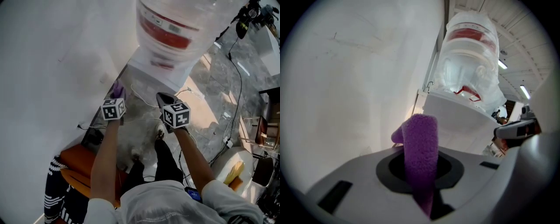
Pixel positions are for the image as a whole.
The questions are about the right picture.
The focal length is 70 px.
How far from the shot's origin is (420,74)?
32.41 inches

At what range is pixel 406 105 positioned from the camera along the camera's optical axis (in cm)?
77.0

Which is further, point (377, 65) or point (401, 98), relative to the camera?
point (401, 98)

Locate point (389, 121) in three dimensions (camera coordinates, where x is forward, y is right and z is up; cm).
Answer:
(52.3, -24.5, -7.8)

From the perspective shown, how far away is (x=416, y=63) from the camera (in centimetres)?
57.6

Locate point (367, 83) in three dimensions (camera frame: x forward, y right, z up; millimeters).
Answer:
(224, -220, 121)

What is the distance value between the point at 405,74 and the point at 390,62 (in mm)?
193

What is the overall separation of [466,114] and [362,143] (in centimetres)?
48.4

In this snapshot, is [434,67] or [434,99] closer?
[434,99]

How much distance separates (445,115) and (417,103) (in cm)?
87.6

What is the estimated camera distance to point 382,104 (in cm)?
37.3

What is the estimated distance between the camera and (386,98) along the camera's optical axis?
0.392 m

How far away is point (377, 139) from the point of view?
1.361 feet

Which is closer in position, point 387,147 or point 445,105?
point 445,105

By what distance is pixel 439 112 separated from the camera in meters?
0.166

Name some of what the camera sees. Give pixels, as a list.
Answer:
- cloth [421,157]
- dispenser [464,122]

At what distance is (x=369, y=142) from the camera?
33.3 cm

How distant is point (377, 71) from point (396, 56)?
0.540 feet
